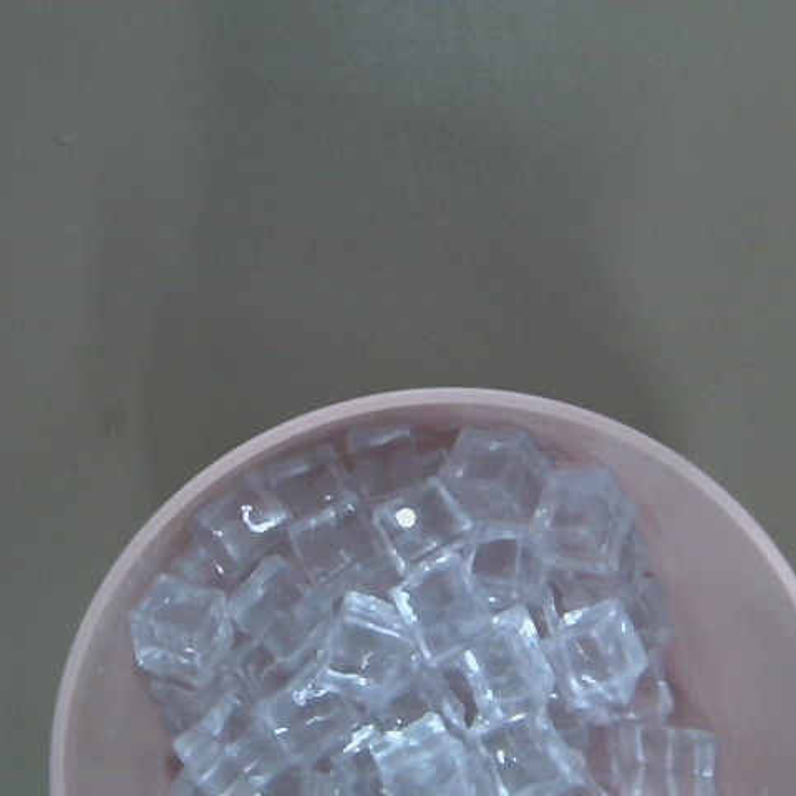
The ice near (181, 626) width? That'd be about 3.1 centimetres.
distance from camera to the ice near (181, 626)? Maybe 22.4 centimetres.
